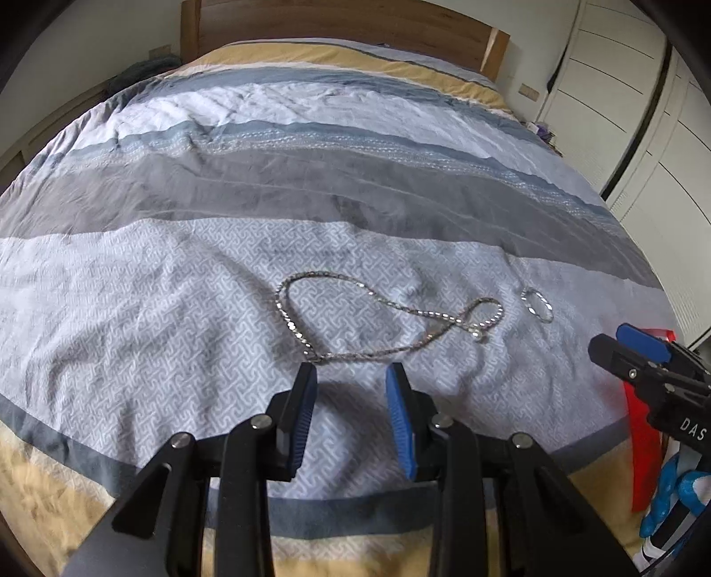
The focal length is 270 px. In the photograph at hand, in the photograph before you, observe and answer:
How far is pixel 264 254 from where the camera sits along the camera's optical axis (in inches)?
7.03

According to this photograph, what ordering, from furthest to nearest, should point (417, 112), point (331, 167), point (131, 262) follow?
point (417, 112) → point (331, 167) → point (131, 262)

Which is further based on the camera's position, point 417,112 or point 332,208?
point 417,112

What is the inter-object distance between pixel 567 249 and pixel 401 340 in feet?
0.914

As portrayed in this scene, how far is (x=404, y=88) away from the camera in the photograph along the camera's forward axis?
25.83 inches

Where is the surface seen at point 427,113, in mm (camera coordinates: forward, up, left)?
(499, 420, -172)

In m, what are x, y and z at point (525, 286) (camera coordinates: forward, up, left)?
(0.210, 0.011, -0.157)

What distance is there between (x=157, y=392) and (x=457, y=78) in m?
1.446

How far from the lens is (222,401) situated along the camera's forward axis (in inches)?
4.71

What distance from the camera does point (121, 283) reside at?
143 mm

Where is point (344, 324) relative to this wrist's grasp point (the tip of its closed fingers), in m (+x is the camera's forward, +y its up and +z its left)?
(0.031, 0.020, 0.004)

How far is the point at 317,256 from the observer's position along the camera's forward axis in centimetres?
18.4

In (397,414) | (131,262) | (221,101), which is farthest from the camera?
(221,101)

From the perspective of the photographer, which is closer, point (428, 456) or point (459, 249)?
point (428, 456)

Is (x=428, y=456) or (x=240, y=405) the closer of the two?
(x=428, y=456)

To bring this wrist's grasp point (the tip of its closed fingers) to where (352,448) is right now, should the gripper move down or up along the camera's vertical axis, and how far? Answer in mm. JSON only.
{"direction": "down", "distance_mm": 39}

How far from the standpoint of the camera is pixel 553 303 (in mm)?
206

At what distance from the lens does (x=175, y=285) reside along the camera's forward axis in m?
0.150

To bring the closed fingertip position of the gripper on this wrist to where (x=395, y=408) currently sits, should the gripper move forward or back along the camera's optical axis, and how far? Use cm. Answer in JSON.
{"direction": "back", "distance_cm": 3.3}

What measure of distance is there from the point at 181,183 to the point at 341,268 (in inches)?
7.62

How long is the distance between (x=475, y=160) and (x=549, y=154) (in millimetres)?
560

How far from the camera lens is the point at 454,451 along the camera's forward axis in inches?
2.54

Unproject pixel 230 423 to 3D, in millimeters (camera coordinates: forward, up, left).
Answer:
(115, -61, 59)

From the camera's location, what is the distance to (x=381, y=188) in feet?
0.813

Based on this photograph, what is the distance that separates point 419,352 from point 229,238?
0.499ft

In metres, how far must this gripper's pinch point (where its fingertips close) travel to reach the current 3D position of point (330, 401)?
0.020

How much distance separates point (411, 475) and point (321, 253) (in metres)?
0.150
